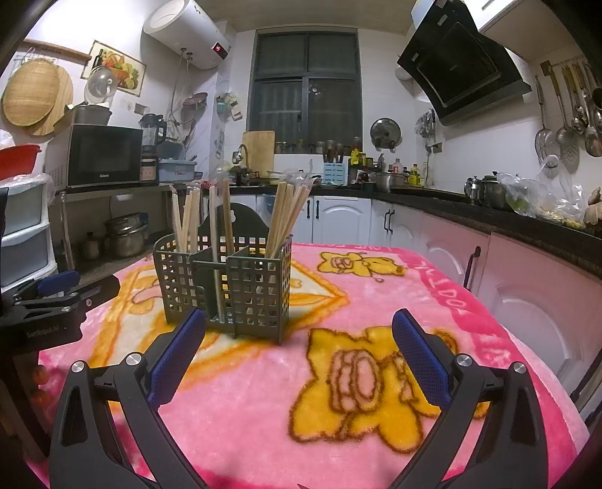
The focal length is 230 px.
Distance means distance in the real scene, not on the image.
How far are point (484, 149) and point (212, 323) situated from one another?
147.3cm

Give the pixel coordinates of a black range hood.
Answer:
(462, 63)

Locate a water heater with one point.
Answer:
(186, 32)

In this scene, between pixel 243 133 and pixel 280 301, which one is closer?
pixel 280 301

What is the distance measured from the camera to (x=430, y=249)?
2.255 ft

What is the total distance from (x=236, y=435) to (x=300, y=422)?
0.184ft

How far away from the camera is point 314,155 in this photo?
2.047m

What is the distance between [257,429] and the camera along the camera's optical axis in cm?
14.6

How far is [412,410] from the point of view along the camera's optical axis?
6.07 inches

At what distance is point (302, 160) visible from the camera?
2.059 m

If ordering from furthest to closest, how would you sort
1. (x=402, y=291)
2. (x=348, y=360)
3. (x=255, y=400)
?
(x=402, y=291) → (x=348, y=360) → (x=255, y=400)

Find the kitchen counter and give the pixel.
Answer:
[432,198]

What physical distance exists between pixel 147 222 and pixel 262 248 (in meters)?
1.223

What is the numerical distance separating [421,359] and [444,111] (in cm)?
170.1

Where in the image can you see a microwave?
[103,156]

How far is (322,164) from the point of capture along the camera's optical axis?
204.5 centimetres

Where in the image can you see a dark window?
[307,90]

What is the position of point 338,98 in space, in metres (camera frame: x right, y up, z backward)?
(0.402, 1.502, -1.970)

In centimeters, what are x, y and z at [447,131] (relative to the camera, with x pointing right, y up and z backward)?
(110.5, 85.6, -128.9)

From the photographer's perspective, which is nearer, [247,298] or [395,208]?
[247,298]

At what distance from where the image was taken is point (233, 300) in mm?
262

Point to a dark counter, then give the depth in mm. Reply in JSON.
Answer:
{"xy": [489, 214], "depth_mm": 354}

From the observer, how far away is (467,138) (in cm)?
105.9
